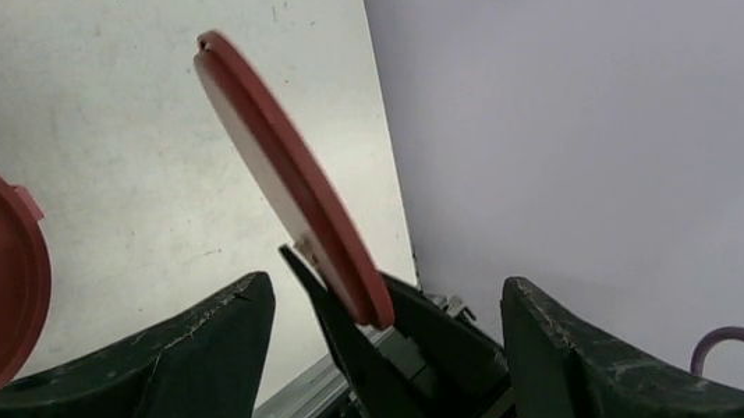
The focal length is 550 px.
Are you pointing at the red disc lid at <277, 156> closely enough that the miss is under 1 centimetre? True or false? False
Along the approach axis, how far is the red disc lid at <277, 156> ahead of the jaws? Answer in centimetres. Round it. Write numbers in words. Four centimetres
